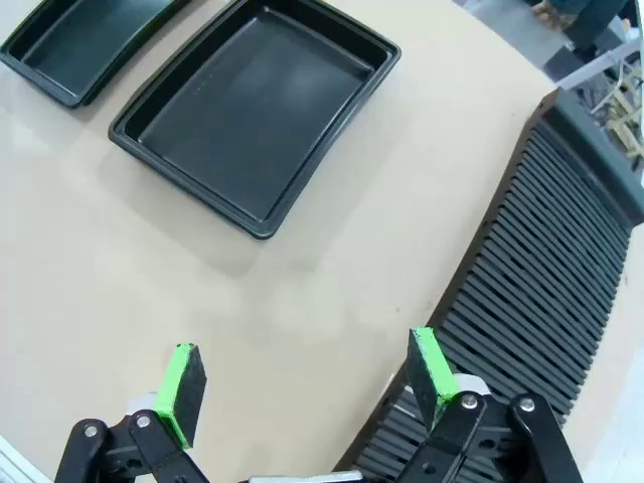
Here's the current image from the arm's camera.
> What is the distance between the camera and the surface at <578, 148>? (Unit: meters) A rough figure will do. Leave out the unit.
0.28
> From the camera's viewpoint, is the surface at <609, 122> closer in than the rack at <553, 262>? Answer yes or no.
No.
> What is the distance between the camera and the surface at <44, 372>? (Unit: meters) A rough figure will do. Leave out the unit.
0.20
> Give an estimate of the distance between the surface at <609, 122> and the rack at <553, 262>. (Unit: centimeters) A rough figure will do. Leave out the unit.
183
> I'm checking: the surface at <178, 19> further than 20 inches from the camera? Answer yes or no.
No.
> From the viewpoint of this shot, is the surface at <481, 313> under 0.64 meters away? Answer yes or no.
Yes.
